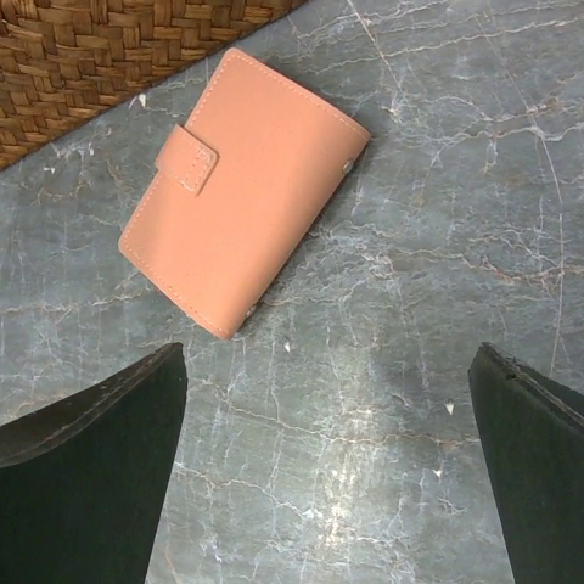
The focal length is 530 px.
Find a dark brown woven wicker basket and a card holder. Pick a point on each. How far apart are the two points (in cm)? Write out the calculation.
Dark brown woven wicker basket: at (22, 73), depth ~ 24.7 cm
Card holder: at (254, 163), depth ~ 21.5 cm
Gap across the image ~ 12.6 cm
Depth gap = 24.7 - 21.5 = 3.2 cm
Total distance = sqrt(gap across the image**2 + depth gap**2) = sqrt(12.6**2 + 3.2**2) = 13.0 cm
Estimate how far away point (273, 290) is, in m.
0.230
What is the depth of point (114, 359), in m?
0.264
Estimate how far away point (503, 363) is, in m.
0.125
